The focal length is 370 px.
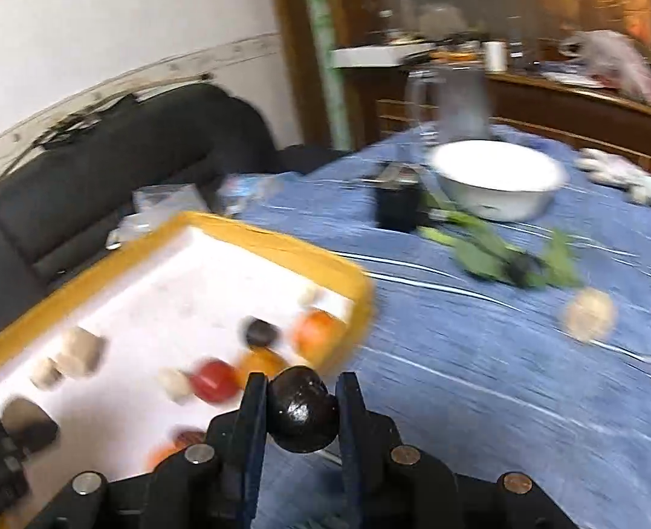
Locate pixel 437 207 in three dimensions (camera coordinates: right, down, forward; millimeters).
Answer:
(114, -58, 364)

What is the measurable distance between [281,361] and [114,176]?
0.906 meters

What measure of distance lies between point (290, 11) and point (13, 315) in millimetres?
1303

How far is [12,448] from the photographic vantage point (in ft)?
0.404

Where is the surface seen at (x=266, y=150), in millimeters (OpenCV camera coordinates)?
(-200, -395, 1236)

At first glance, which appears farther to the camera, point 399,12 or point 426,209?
point 399,12

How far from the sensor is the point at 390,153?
0.541m

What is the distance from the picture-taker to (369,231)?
1.223 ft

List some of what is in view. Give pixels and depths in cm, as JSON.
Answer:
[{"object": "blue cloth", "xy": [576, 406], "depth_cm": 18.7}, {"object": "small dark fruit", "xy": [302, 415], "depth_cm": 10.2}]

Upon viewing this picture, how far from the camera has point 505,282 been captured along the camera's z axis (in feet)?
0.943

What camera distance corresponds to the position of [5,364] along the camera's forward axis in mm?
234

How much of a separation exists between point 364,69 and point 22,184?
103.6 centimetres

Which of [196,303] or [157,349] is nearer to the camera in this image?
[157,349]

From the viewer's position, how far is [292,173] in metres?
1.089

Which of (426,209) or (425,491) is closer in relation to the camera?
(425,491)

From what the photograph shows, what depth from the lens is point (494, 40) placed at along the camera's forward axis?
866mm

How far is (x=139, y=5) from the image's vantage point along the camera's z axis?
94.1cm

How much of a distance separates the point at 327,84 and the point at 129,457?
1.420m
